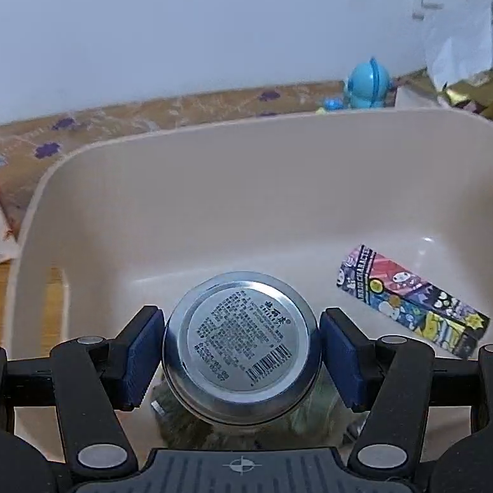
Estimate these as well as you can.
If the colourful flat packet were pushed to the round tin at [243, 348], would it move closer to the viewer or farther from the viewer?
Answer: closer
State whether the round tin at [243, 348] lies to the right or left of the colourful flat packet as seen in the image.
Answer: left
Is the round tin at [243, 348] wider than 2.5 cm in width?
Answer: yes
